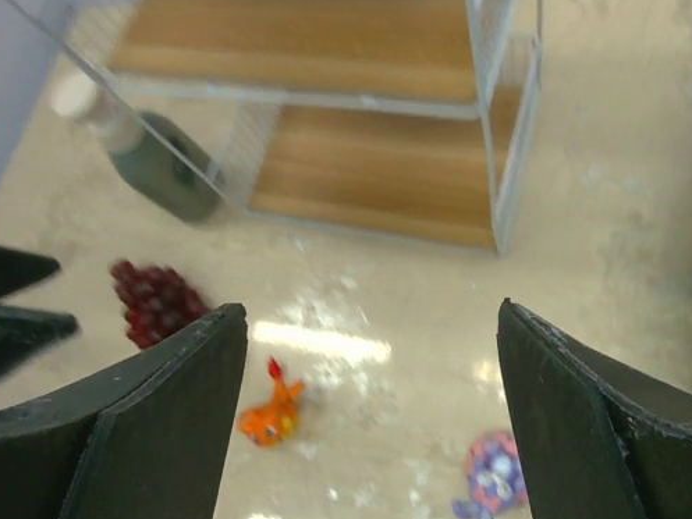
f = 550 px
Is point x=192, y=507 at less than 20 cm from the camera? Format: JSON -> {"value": true}
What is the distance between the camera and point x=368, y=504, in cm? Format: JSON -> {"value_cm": 50.2}
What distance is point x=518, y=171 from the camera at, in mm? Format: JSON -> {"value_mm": 543}
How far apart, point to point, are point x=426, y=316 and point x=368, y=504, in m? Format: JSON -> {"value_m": 0.182}
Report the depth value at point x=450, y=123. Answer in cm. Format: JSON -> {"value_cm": 58.0}
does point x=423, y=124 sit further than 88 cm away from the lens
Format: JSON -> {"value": false}
